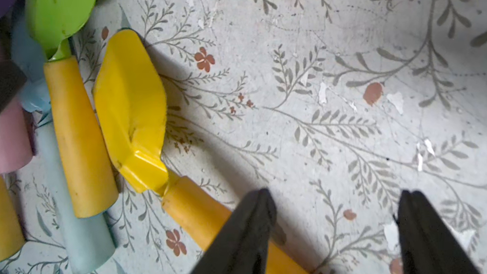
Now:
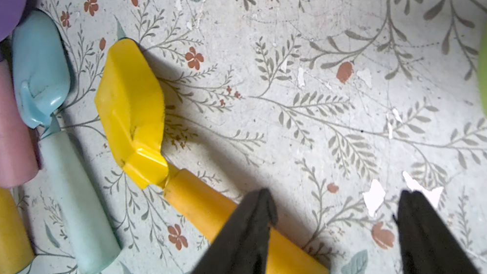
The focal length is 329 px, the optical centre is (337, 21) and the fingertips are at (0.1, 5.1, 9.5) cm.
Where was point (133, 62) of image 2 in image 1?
[135, 56]
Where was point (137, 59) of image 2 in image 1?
[140, 53]
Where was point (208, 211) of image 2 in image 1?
[208, 225]
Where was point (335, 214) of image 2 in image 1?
[350, 242]
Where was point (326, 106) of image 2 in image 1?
[349, 127]
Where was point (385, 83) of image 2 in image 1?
[419, 110]
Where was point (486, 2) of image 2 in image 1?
out of view
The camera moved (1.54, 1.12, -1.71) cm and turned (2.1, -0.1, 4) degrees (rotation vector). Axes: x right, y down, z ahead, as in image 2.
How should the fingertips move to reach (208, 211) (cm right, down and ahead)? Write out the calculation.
In image 1: (208, 225)
Lens distortion: small
With the camera's turn undone = (208, 225) rotated by (-2.1, 0.1, -4) degrees = (221, 251)
Parallax in y = 251 − 211 = 40 px
Pixels from centre = 251 − 21 = 230 px
Depth = (focal length × move down − pixels from centre × move ahead) ÷ parallax = (329 × 1.12 − 230 × (-1.71)) ÷ 40 = (368.48 − (-393.3)) ÷ 40 = 761.78 ÷ 40 = 19.0 cm
Right of the camera ≈ -7.4 cm
Down from the camera ≈ 10.3 cm
From the fingertips = (right, down, depth) − fingertips = (-7.4, 10.3, 19.0) − (0.1, 5.1, 9.5) = (-7.5, 5.2, 9.5) cm
Between the fingers? no
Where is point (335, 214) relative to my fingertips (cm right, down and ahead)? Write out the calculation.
In image 1: (350, 242)
Lens distortion: small
With the camera's turn undone = (350, 242) rotated by (-2.1, 0.1, -4) degrees = (367, 258)
Parallax in y = 258 − 214 = 44 px
Pixels from centre = 258 − 21 = 237 px
Depth = (focal length × move down − pixels from centre × move ahead) ÷ parallax = (329 × 1.12 − 237 × (-1.71)) ÷ 44 = (368.48 − (-405.27)) ÷ 44 = 773.75 ÷ 44 = 17.6 cm
Right of the camera ≈ -0.1 cm
Down from the camera ≈ 9.7 cm
From the fingertips = (right, down, depth) − fingertips = (-0.1, 9.7, 17.6) − (0.1, 5.1, 9.5) = (-0.2, 4.6, 8.1) cm
Between the fingers? no
